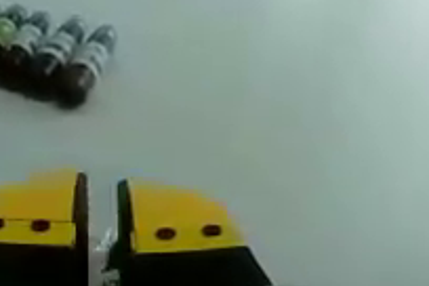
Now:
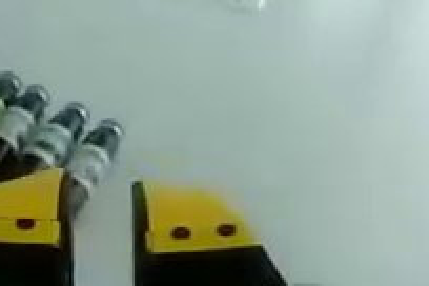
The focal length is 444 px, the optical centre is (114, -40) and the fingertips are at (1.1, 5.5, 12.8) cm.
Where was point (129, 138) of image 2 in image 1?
[122, 45]
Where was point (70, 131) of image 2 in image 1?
[73, 36]
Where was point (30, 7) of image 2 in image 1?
out of view
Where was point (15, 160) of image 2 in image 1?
[32, 60]
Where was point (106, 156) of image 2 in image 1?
[105, 51]
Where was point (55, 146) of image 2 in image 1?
[63, 46]
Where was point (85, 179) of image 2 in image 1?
[90, 64]
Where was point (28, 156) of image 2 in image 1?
[41, 55]
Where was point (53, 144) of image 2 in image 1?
[61, 45]
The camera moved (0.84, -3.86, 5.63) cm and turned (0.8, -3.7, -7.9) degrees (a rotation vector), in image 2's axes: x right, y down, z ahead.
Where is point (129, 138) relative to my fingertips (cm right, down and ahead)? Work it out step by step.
Same point in image 1: (122, 45)
Lens distortion: too large to triangulate
Depth ≈ 23.5 cm
Right of the camera ≈ 0.9 cm
Down from the camera ≈ 10.0 cm
Offset = (right, down, depth) − fingertips = (0.9, 10.0, 23.5) − (1.1, 5.5, 12.8) = (-0.2, 4.5, 10.7) cm
Would the fingertips close on that exact spot? no
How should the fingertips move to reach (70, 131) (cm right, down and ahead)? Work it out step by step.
Same point in image 1: (73, 36)
Lens distortion: too large to triangulate
Depth ≈ 21.2 cm
Right of the camera ≈ -2.2 cm
Down from the camera ≈ 8.7 cm
Offset = (right, down, depth) − fingertips = (-2.2, 8.7, 21.2) − (1.1, 5.5, 12.8) = (-3.3, 3.2, 8.4) cm
Would the fingertips close on that exact spot? no
